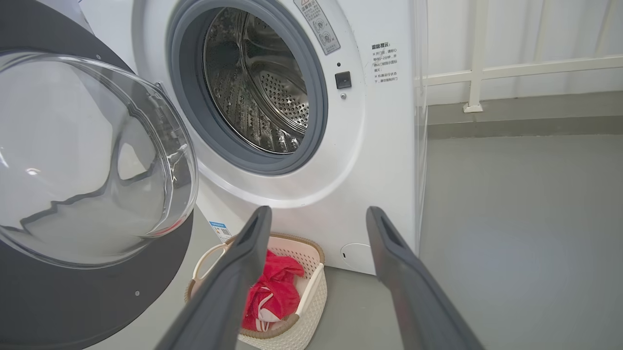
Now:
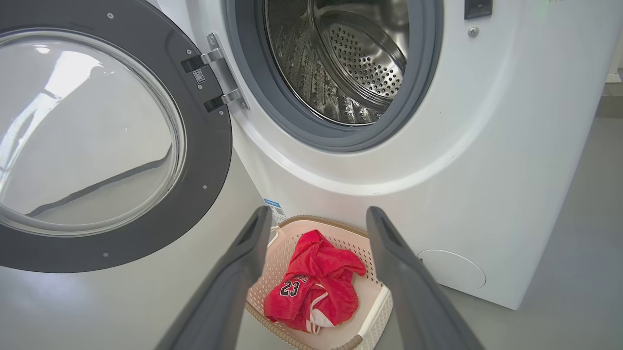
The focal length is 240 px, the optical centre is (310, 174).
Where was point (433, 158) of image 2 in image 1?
[336, 175]
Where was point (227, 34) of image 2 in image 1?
[172, 84]
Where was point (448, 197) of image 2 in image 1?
[350, 201]
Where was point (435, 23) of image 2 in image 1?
[322, 89]
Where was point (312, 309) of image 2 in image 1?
[260, 309]
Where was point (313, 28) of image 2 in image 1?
[246, 73]
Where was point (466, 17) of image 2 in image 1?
[338, 87]
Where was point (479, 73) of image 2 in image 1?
[351, 119]
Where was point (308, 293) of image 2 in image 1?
[255, 296]
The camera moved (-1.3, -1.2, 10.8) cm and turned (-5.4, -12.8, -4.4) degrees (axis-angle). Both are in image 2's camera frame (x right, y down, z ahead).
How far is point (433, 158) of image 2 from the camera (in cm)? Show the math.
In image 1: (336, 175)
Lens distortion: small
Without the rotation = (336, 175) rotated by (5.4, 12.8, 4.4) degrees = (393, 156)
Parallax in x = 393 - 433 = -40 px
Pixels from centre = 393 - 310 = 83 px
Depth = (focal length * move right - pixels from centre * move ahead) / parallax = (240 * (-1.3) - 83 * 10.8) / (-40) = (-312 - 896.4) / (-40) = -1208.4 / (-40) = 30.2 cm
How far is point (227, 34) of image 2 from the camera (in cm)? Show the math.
In image 1: (172, 84)
Lens distortion: small
Without the rotation = (172, 84) rotated by (5.4, 12.8, 4.4) degrees = (240, 59)
Parallax in y = 59 - 34 = 25 px
Pixels from centre = 59 - 174 = -115 px
Depth = (focal length * move down - pixels from centre * move ahead) / parallax = (240 * (-1.2) - (-115) * 10.8) / 25 = (-288 - (-1242)) / 25 = 954 / 25 = 38.2 cm
